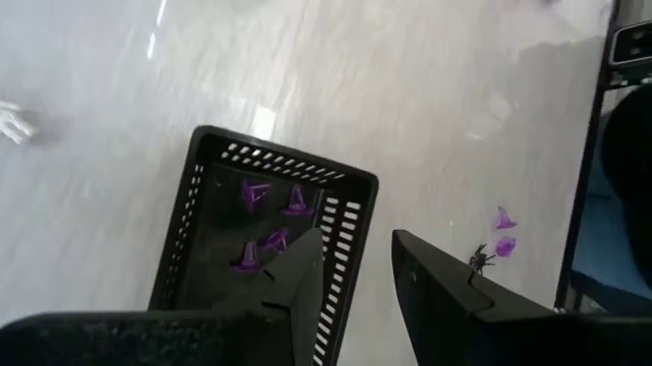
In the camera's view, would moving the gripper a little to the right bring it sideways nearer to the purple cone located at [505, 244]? yes
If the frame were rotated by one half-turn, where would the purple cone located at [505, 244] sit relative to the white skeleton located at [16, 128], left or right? left
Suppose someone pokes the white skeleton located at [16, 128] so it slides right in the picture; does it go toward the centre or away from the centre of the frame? toward the centre
